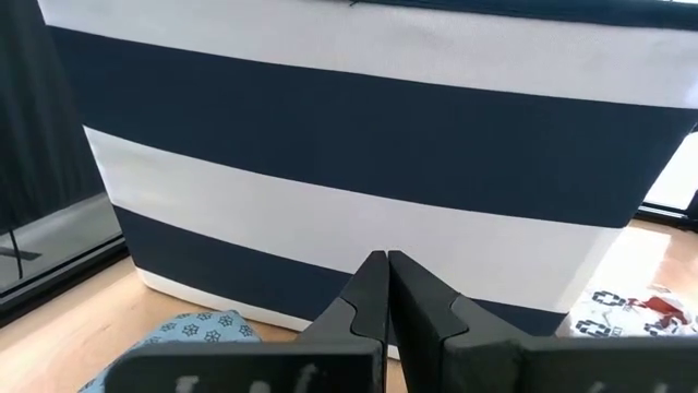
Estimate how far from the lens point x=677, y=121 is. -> 16.1cm
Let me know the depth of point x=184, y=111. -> 21.3cm
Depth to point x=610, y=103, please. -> 15.8cm
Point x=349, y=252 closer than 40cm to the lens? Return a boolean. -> true
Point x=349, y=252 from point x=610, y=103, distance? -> 16.1cm
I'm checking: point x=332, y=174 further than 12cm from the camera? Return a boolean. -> true
